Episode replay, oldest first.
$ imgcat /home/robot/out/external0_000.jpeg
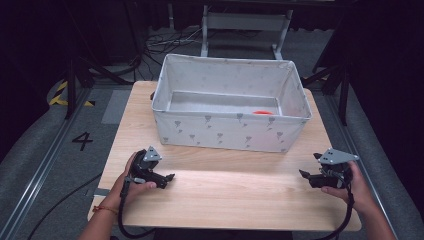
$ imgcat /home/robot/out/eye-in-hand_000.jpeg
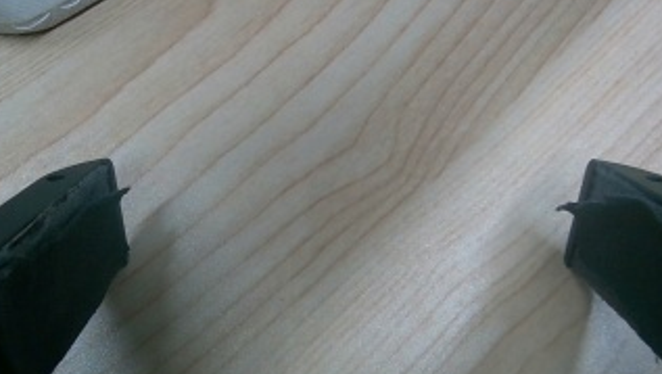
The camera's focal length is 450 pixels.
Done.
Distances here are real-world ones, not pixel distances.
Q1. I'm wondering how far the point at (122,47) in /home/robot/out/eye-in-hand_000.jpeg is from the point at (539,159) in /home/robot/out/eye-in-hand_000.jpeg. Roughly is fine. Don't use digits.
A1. Eleven centimetres.

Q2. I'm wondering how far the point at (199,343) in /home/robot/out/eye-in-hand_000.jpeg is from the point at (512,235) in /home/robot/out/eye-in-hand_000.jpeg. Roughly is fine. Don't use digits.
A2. Seven centimetres.

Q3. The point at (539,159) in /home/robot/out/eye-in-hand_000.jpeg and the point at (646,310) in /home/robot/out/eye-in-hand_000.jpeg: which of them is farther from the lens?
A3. The point at (539,159) in /home/robot/out/eye-in-hand_000.jpeg.

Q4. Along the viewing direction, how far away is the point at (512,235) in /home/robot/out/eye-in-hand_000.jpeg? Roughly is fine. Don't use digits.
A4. Ten centimetres.

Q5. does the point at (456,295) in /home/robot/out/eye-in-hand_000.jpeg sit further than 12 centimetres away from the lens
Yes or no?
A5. No.

